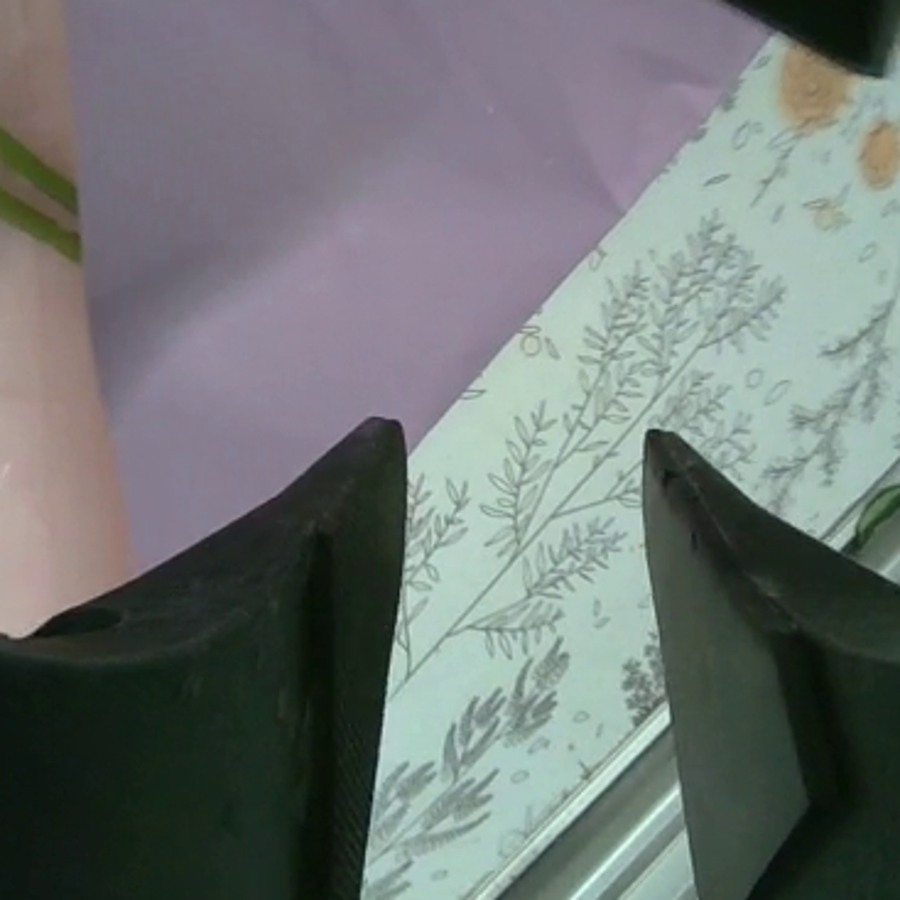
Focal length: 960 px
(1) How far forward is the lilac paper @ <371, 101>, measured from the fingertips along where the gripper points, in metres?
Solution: About 0.101 m.
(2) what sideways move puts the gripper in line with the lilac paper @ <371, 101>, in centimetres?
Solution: Left by 3.5 cm.
